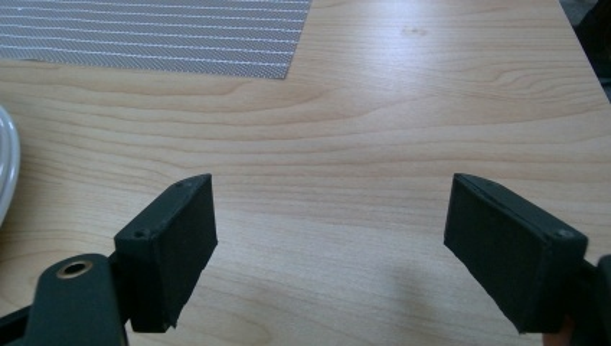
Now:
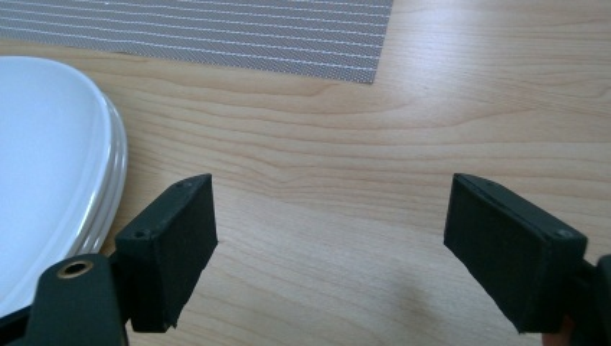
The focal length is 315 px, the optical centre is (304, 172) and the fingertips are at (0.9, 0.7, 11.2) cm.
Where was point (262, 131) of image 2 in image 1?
[172, 133]
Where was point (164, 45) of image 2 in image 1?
[79, 50]
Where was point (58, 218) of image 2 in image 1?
out of view
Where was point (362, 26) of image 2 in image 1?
[278, 22]
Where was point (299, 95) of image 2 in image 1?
[211, 95]
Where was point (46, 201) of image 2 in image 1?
out of view
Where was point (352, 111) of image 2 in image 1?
[262, 107]
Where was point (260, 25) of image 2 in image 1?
[178, 26]
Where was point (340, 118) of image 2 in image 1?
[250, 115]
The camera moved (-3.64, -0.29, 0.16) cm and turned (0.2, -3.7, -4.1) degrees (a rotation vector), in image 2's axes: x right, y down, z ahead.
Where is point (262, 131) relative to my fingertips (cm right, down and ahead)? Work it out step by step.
In image 1: (172, 133)
Lens distortion: small
Corrected for the turn = (172, 133) rotated by (-0.2, 3.7, 4.1) degrees = (198, 127)
Disparity in x = 198 - 262 = -64 px
Pixels from centre = 198 - 304 = -106 px
Depth = (focal length × move right - pixels from centre × move ahead) / disparity = (315 × (-3.64) - (-106) × 0.16) / (-64) = (-1146.6 - (-16.96)) / (-64) = -1129.64 / (-64) = 17.7 cm
Right of the camera = (x - centre x) × depth / focal length = (262 - 304) × 17.7 / 315 = -2.4 cm
Down from the camera = (y - centre y) × depth / focal length = (131 - 172) × 17.7 / 315 = -2.3 cm
From the fingertips = (right, down, depth) - fingertips = (-2.4, -2.3, 17.7) - (0.9, 0.7, 11.2) = (-3.3, -3.0, 6.5) cm
Between the fingers? no
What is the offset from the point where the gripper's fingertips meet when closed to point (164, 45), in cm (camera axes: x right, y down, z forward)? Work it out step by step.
In image 1: (79, 50)
Lens distortion: small
Corrected for the turn = (79, 50) rotated by (-0.2, 3.7, 4.1) degrees = (117, 42)
Disparity in x = 117 - 164 = -47 px
Pixels from centre = 117 - 304 = -187 px
Depth = (focal length × move right - pixels from centre × move ahead) / disparity = (315 × (-3.64) - (-187) × 0.16) / (-47) = (-1146.6 - (-29.92)) / (-47) = -1116.68 / (-47) = 23.8 cm
Right of the camera ≈ -10.7 cm
Down from the camera ≈ -9.7 cm
From the fingertips = (right, down, depth) - fingertips = (-10.7, -9.7, 23.8) - (0.9, 0.7, 11.2) = (-11.6, -10.4, 12.6) cm
Between the fingers? no
